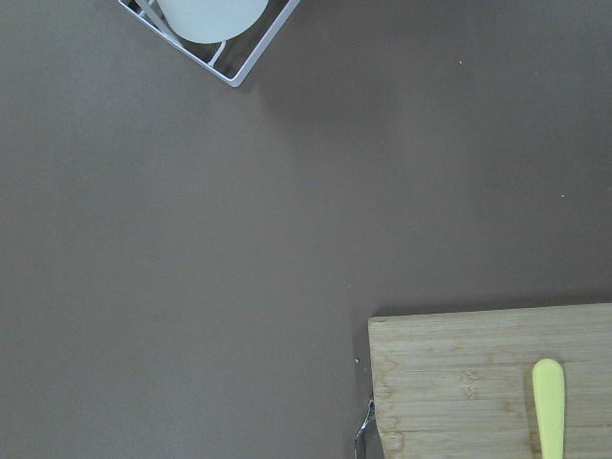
Which is closer to the camera if you compare the spot at (589, 306) and the spot at (150, 307)? -> The spot at (589, 306)
Range to the spot at (306, 385)? -> 35.4 cm
The spot at (542, 320) is how far from the camera? -> 31.1 cm
The spot at (9, 70) or the spot at (564, 237), farther from camera? -> The spot at (9, 70)
Give me the range from the camera to the spot at (546, 445). -> 29.6 cm
Report the point-to-point distance between the spot at (542, 320) and the spot at (150, 307). -> 30.3 cm
